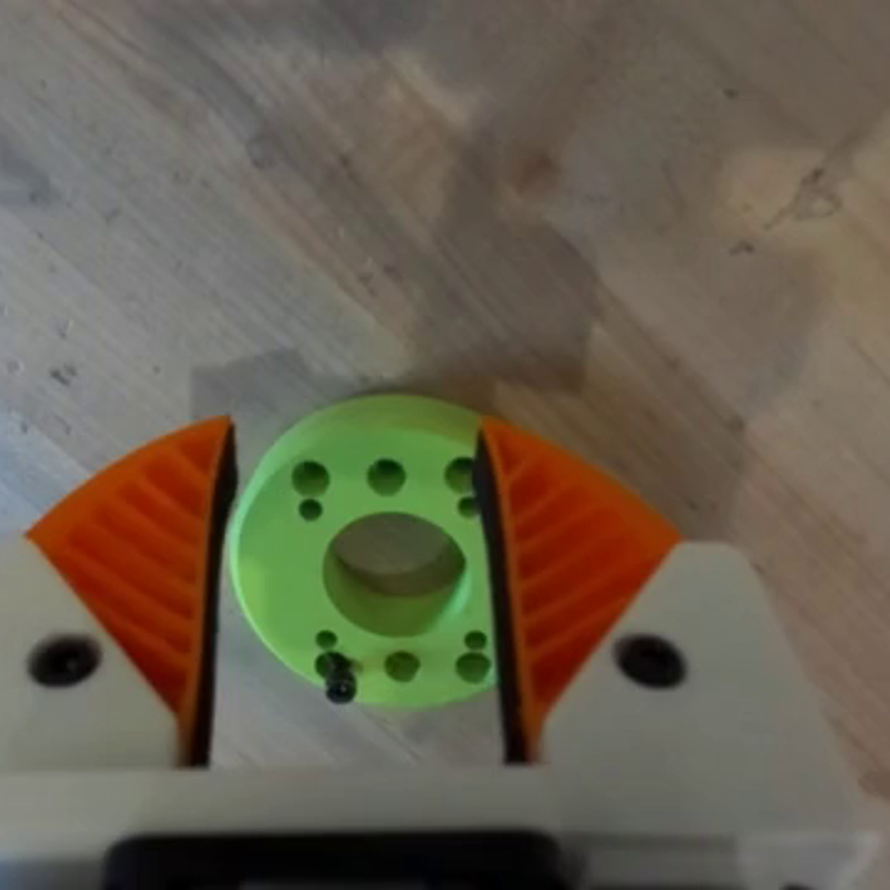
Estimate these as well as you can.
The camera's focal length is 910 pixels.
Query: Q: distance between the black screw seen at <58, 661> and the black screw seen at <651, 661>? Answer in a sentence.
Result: Taking depth into account, the black screw seen at <58, 661> and the black screw seen at <651, 661> are 75 mm apart.
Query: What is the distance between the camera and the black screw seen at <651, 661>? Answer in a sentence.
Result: Seen from the camera, the black screw seen at <651, 661> lies at a depth of 114 mm.
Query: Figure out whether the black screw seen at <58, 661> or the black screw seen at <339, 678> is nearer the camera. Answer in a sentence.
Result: Between the black screw seen at <339, 678> and the black screw seen at <58, 661>, the one more in the foreground is the black screw seen at <58, 661>.
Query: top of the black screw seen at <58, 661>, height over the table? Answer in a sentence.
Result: Measured up from the table, the highest point of the black screw seen at <58, 661> is at 140 mm.
